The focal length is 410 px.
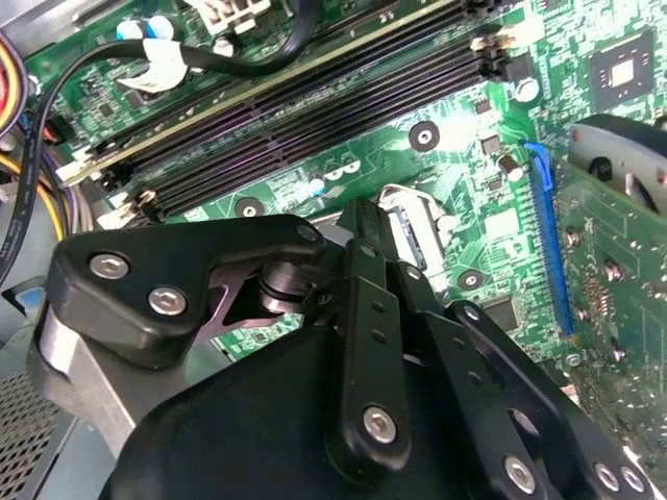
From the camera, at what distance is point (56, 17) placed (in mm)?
137

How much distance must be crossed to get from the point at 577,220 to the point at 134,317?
14.5 cm

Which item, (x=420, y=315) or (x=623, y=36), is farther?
(x=623, y=36)

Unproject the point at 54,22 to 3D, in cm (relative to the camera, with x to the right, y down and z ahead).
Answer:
(-9.4, -7.6, 13.7)

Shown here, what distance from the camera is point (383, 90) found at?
0.142 m

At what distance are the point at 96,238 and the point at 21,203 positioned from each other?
0.100 m

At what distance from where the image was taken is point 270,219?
0.366ft

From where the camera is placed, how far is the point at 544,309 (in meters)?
0.207

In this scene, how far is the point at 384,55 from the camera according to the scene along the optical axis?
0.448 feet

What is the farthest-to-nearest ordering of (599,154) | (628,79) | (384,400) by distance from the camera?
(628,79)
(599,154)
(384,400)

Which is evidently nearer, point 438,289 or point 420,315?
point 420,315

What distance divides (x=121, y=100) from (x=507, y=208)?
0.513ft

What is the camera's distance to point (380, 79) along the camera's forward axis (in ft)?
0.462

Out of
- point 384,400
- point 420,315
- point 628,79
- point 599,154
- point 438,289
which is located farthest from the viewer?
point 438,289

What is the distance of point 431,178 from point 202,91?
9.1 cm

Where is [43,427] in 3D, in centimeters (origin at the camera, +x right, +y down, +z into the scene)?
(-9.4, 5.8, 13.2)

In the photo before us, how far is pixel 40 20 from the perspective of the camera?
137mm

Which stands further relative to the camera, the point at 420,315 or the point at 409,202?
the point at 409,202

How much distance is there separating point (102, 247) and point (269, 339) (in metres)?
0.142

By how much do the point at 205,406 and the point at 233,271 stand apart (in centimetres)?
4.0

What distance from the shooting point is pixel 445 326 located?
0.098m

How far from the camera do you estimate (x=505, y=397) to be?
10.0 cm

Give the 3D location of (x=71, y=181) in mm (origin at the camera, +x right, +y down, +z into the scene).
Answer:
(-87, -22, 136)
